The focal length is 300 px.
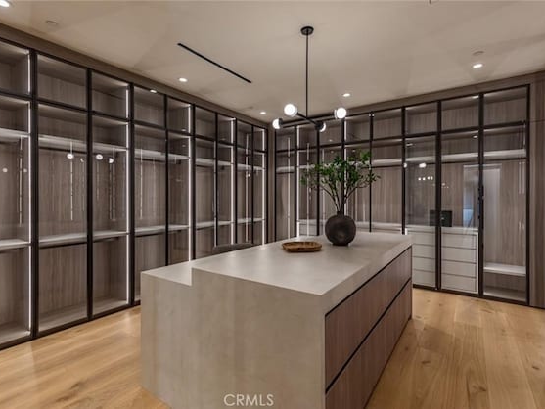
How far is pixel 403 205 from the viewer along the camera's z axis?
482 centimetres

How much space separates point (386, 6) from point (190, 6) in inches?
61.7

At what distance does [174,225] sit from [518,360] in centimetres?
400

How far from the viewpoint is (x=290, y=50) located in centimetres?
317

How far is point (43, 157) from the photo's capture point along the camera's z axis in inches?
125

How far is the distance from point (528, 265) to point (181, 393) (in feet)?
14.2

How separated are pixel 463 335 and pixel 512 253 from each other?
5.93ft

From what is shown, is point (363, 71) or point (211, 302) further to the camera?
point (363, 71)

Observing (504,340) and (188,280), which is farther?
(504,340)

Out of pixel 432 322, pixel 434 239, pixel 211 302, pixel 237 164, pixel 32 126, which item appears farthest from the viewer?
pixel 237 164

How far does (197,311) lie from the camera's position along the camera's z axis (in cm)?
174

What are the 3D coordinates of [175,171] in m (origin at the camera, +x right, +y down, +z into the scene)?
(-1.39, -0.47, 4.32)

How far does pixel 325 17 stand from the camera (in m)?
2.58

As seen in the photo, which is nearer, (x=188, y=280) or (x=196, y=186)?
(x=188, y=280)

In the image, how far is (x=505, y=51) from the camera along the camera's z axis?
325cm

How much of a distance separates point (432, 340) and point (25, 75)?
4.65m

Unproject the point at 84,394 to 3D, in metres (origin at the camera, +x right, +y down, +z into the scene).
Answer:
(-1.30, 1.31, 2.08)

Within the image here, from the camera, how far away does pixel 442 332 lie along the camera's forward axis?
10.3ft

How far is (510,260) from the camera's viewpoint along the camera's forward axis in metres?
4.16

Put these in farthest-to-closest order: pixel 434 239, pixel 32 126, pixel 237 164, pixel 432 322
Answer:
pixel 237 164
pixel 434 239
pixel 432 322
pixel 32 126

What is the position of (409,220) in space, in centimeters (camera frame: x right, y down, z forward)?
(213, 25, 478)

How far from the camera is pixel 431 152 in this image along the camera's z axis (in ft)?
15.1

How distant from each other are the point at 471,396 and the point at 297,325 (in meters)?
1.68
